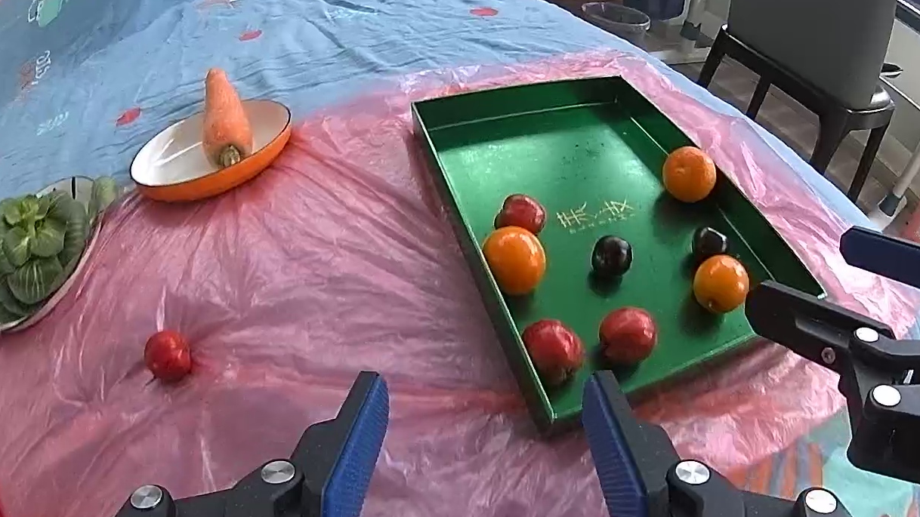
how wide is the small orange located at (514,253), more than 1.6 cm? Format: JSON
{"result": true}
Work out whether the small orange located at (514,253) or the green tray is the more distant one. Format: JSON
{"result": "green tray"}
